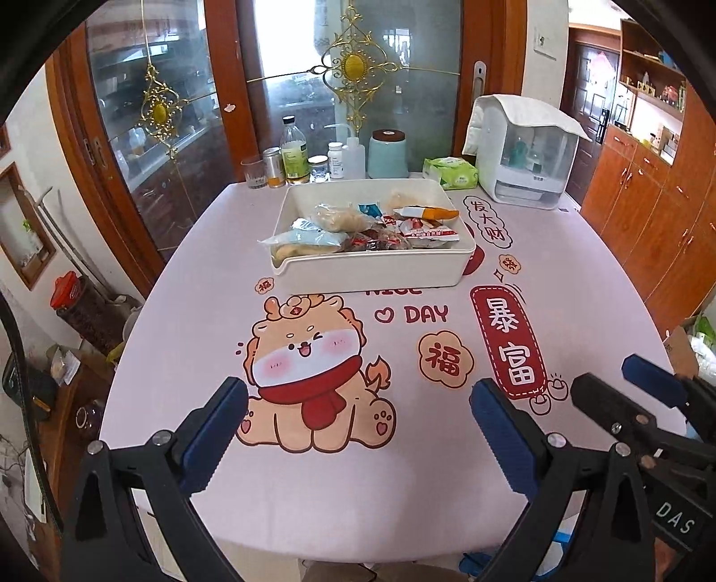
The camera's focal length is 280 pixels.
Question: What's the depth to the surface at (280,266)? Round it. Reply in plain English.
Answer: Its depth is about 0.39m.

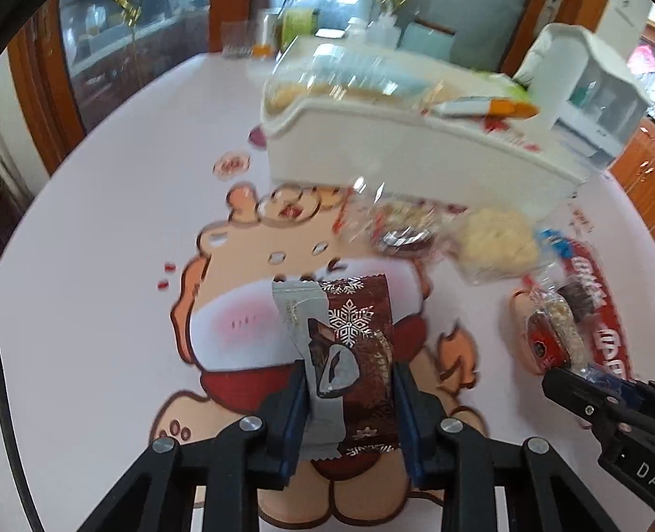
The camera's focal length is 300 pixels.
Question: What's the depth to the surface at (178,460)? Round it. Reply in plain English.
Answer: Its depth is about 0.06m.

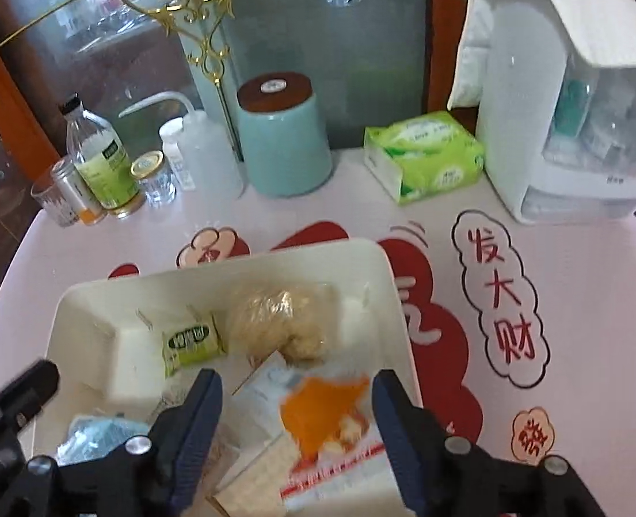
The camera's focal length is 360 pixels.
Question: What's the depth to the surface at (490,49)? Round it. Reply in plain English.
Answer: Its depth is about 0.32m.

